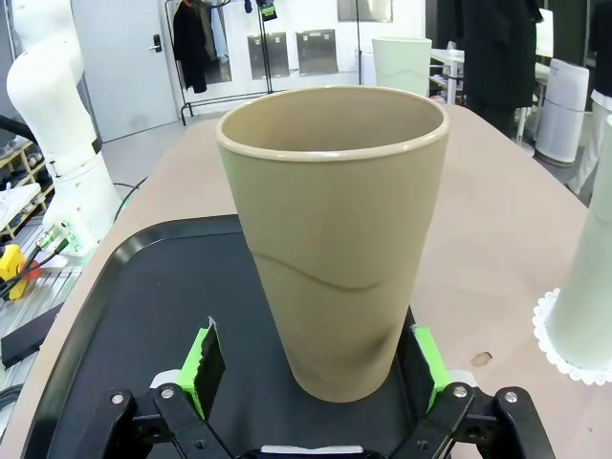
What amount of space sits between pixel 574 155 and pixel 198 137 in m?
2.941

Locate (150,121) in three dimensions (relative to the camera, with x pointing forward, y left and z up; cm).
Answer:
(355.7, 184.7, 134.9)

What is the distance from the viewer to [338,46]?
3333 mm

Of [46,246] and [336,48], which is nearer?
[46,246]

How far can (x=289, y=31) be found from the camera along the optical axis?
318.7cm

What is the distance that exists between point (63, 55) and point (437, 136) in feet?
1.969

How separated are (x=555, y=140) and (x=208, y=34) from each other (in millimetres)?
3360

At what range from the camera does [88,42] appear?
9.394 ft

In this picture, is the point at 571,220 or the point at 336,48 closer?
the point at 571,220

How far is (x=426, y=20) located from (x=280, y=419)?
4.115m

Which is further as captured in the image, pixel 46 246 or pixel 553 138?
pixel 553 138

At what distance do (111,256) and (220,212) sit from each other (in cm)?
12.8

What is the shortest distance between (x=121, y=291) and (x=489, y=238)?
13.64 inches

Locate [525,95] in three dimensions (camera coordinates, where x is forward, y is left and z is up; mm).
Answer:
(1556, -1194, 800)

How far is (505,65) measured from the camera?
1478 mm

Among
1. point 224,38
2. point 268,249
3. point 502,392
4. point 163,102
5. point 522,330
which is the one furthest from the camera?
point 163,102

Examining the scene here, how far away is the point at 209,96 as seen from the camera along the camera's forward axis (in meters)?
3.501

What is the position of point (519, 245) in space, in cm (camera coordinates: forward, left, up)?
(29.4, -20.2, -0.6)

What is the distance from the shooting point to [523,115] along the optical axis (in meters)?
2.271

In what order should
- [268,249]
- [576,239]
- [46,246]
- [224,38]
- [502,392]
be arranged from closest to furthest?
[502,392]
[268,249]
[576,239]
[46,246]
[224,38]

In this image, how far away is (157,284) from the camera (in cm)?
28.1

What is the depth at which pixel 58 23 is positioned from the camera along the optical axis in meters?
0.382

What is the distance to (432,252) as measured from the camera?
29.7 cm
